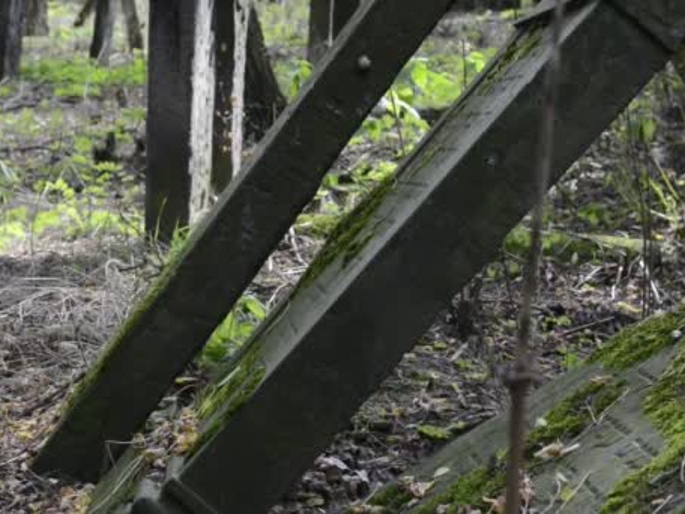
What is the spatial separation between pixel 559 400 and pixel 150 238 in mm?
3001

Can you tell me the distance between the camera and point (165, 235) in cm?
537

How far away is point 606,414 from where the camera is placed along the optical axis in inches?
99.3

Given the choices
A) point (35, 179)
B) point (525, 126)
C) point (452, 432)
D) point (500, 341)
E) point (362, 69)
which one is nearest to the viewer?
point (525, 126)

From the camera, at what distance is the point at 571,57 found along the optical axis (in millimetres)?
2125

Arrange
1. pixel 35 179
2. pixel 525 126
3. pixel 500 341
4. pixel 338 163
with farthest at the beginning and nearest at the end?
1. pixel 35 179
2. pixel 338 163
3. pixel 500 341
4. pixel 525 126

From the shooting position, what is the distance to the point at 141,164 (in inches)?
367

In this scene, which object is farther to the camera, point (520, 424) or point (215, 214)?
point (215, 214)

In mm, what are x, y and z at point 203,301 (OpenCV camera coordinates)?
(-387, 123, 2866)

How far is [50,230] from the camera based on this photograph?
684cm

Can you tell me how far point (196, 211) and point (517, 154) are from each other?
11.2ft

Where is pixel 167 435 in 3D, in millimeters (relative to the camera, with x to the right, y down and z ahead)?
(-484, 493, 2848)

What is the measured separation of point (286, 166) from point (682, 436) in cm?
118

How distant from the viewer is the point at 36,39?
64.9 ft

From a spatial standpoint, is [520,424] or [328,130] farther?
[328,130]

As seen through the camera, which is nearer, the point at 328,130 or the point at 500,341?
the point at 328,130

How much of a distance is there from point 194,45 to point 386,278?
130 inches

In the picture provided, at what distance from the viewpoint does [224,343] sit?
3.80 m

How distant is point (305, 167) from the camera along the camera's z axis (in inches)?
105

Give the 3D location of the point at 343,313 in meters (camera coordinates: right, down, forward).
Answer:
(0.00, 0.12, 2.18)

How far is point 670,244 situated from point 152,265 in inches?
107

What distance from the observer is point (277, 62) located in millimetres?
13223

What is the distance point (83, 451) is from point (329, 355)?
1257mm
